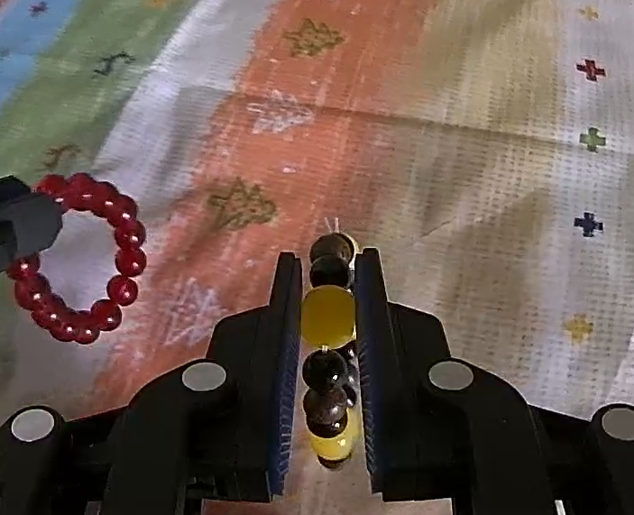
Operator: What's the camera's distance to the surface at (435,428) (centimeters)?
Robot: 8 cm
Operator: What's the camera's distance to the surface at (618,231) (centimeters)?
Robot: 27 cm
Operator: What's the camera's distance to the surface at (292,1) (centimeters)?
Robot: 38 cm
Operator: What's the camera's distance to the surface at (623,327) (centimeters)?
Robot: 25 cm
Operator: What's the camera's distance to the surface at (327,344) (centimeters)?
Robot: 12 cm
